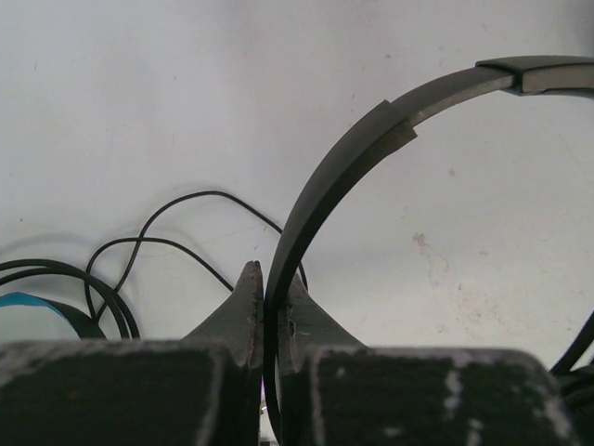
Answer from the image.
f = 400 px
- How far away from the viewer does the surface at (435, 100) sit?
- Looks like 3.4 inches.
- Give the depth of the surface at (246, 313) relative to the camera.
- Approximately 3.7 inches.
- How far does the surface at (148, 312) lie from the point of view of this shot?
- Looks like 13.4 inches.
